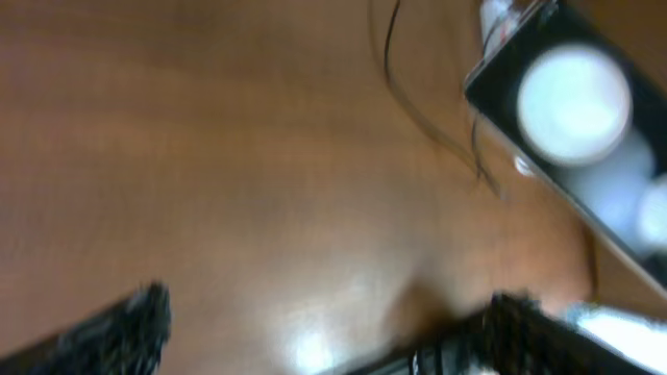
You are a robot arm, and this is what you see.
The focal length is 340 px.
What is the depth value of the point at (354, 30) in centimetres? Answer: about 41.9 cm
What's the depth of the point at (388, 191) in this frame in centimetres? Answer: about 43.2 cm
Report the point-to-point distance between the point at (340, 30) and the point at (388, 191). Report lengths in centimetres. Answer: about 20.5 cm
